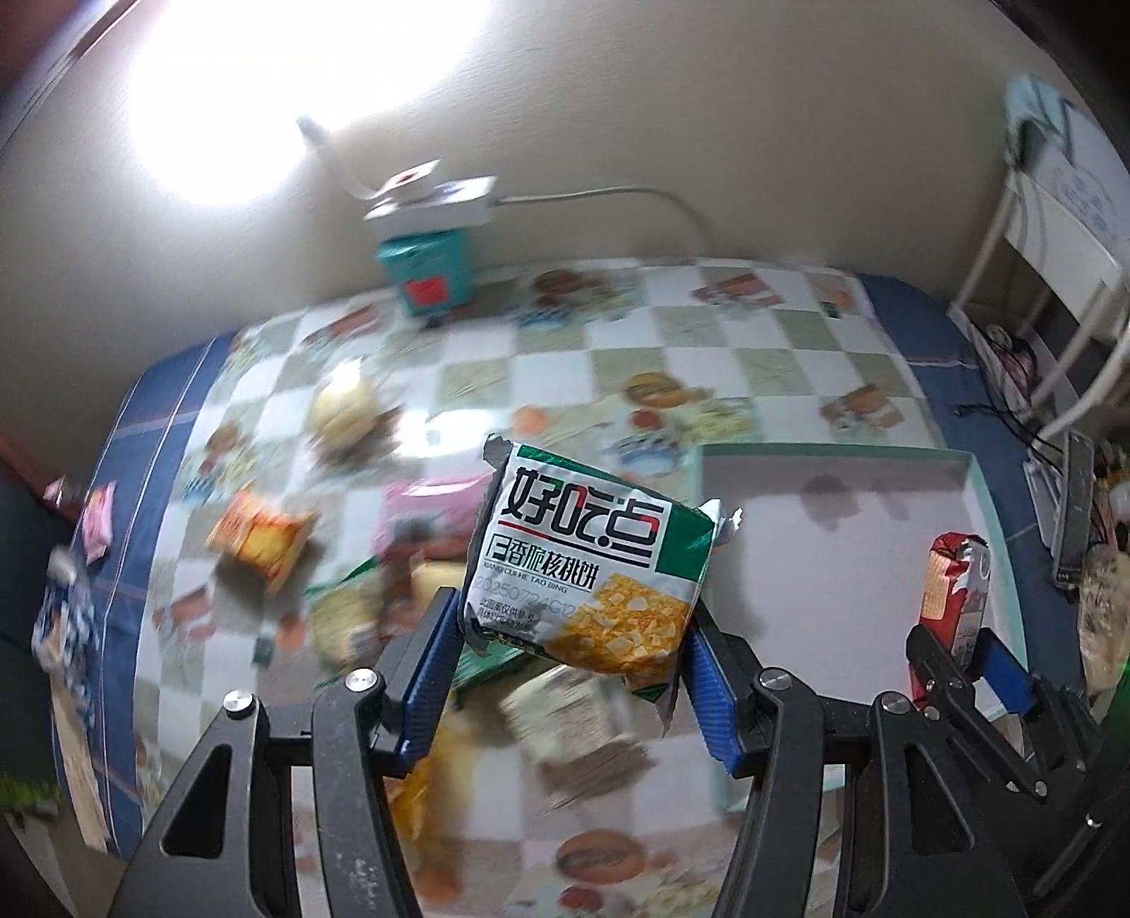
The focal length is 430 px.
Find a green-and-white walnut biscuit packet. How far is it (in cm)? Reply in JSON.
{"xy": [585, 551], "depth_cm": 10.5}
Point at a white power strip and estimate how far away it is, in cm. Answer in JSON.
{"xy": [438, 193], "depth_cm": 31.7}
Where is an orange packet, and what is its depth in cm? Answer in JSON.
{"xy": [258, 540], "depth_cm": 25.9}
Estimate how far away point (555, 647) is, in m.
0.097
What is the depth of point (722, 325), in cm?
38.3
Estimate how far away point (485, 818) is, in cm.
20.0
